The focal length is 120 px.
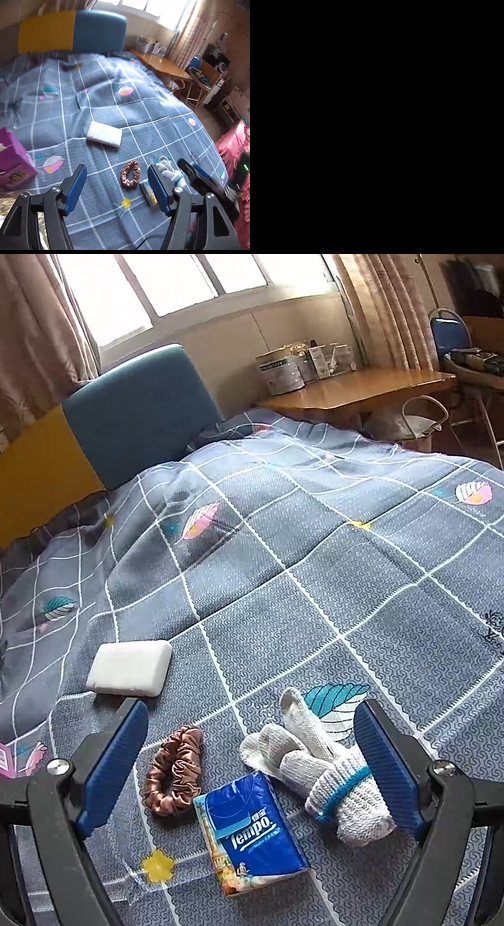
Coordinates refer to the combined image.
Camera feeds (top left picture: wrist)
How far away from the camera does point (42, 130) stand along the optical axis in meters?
0.29

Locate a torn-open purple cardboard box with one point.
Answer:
(4, 158)

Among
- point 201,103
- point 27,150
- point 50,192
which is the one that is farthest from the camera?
point 201,103

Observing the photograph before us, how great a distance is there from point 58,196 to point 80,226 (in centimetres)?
21.0

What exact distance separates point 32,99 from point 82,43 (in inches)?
20.49

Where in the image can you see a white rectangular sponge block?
(104, 136)

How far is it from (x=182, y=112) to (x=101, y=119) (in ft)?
1.38

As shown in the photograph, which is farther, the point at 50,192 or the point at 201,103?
the point at 201,103

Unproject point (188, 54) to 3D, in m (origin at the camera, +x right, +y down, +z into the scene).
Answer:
(0.789, -0.878, 1.110)

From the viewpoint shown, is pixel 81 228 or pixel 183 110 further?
pixel 183 110

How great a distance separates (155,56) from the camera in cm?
109.4

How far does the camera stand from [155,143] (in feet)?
1.27

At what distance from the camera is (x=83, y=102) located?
0.39 metres

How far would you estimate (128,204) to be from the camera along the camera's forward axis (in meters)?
0.24

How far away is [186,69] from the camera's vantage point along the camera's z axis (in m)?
1.41

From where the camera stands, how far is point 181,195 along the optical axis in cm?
6.8

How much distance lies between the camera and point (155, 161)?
0.34 meters

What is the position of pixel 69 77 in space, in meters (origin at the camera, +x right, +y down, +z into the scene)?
(-0.258, -0.232, 0.488)

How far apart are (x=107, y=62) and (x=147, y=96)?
0.27 meters
